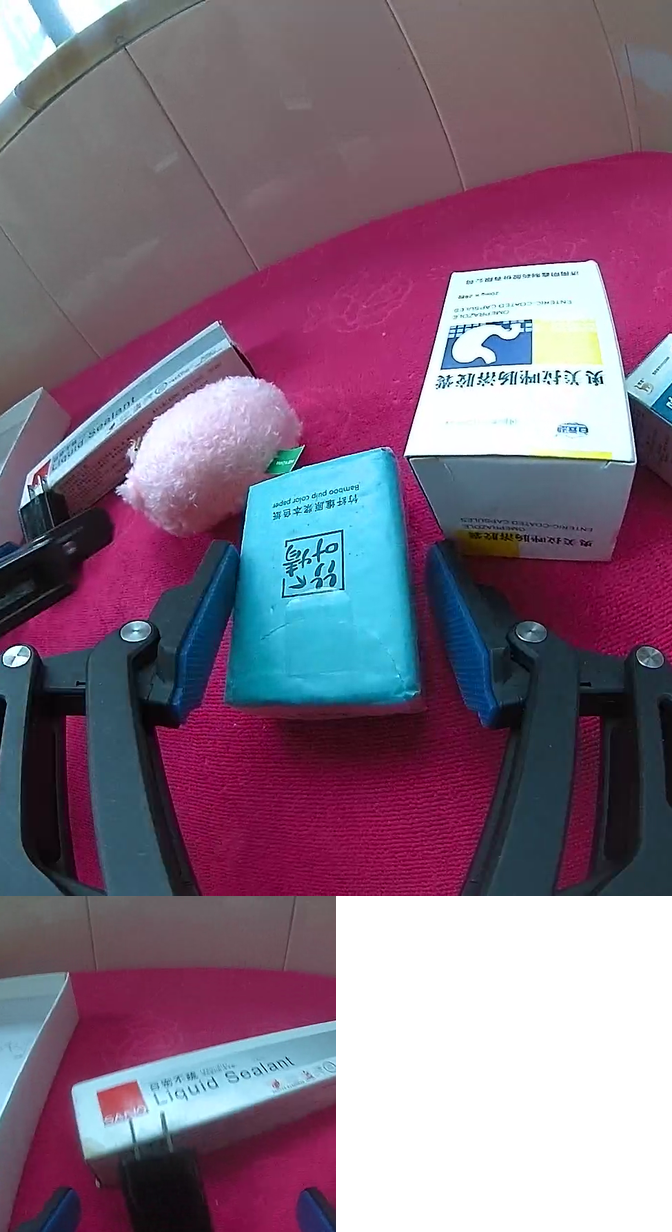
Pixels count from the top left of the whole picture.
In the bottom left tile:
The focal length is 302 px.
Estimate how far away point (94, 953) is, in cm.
29.1
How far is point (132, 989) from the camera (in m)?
0.260
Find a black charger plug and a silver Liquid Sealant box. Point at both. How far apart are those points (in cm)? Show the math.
Black charger plug: pixel (166, 1205), depth ≈ 10.9 cm
Silver Liquid Sealant box: pixel (232, 1088), depth ≈ 14.0 cm
Difference across the image ≈ 5.4 cm
Depth difference = 14.0 − 10.9 = 3.1 cm
Distance = √(difference across the image² + depth difference²) = √(5.4² + 3.1²) = 6.2 cm
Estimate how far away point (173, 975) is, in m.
0.279
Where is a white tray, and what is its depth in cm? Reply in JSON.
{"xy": [55, 1028], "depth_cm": 18.2}
